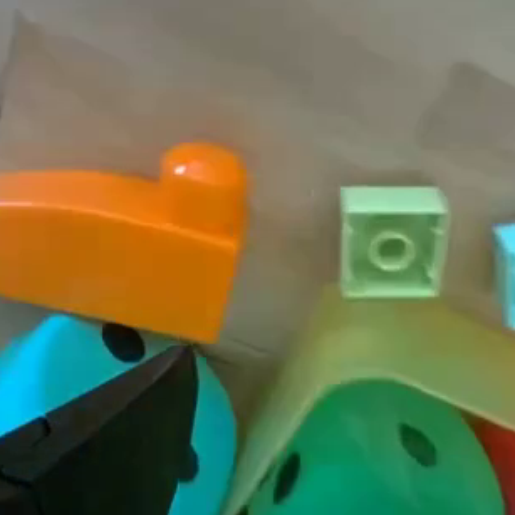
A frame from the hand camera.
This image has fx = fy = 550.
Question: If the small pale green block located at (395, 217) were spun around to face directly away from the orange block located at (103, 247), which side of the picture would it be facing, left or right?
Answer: Right

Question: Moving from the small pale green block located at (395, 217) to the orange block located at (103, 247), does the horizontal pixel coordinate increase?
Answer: No

